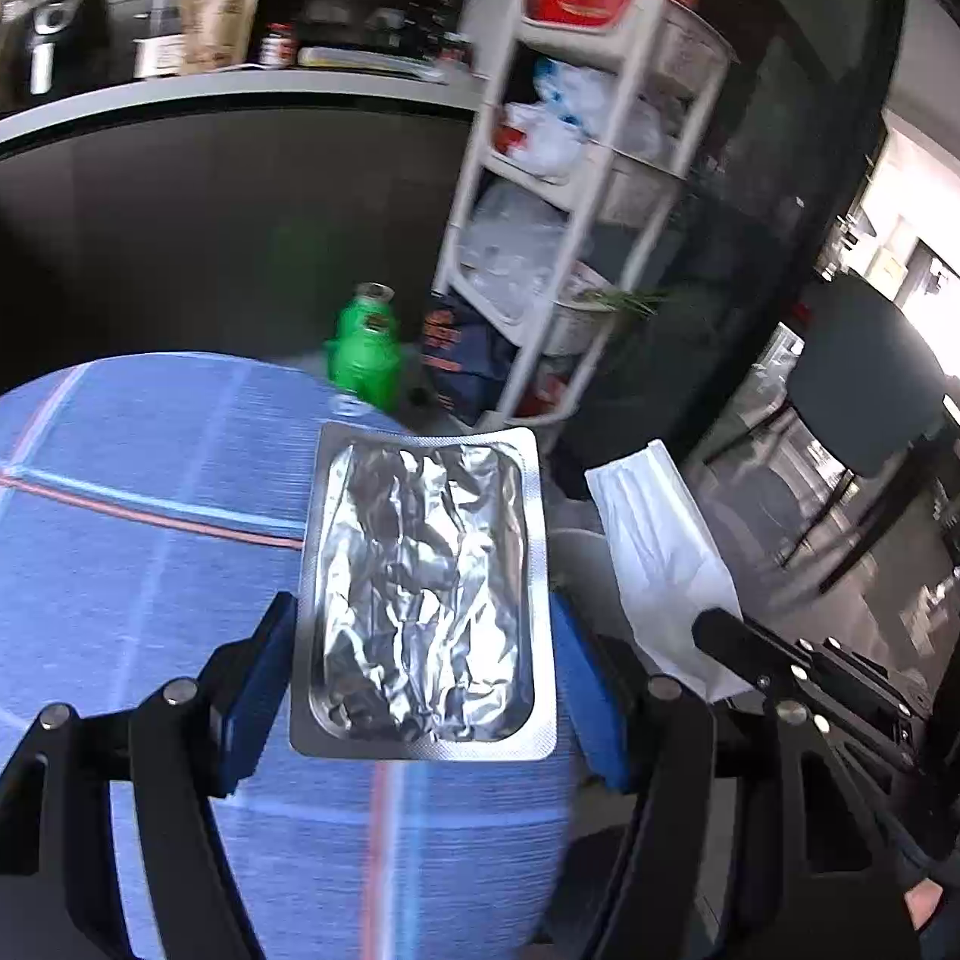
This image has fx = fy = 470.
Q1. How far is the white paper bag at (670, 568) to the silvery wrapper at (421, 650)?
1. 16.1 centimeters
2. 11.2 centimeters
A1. 2

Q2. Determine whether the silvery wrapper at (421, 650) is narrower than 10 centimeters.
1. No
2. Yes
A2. 2

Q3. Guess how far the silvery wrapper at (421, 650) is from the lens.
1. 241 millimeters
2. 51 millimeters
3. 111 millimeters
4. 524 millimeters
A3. 3

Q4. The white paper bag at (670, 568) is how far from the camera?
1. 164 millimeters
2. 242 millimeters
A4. 1

